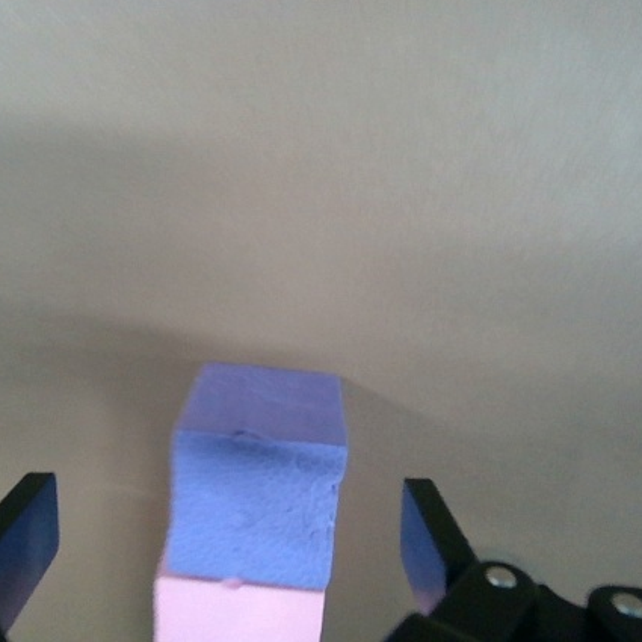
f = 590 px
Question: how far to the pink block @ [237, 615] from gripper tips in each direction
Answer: right 0.0 cm, then down 5.1 cm, then forward 2.7 cm

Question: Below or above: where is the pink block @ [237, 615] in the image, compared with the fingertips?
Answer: below

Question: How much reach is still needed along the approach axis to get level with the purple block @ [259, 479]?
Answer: 1.9 cm

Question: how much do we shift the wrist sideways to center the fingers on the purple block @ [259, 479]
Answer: right 0.8 cm

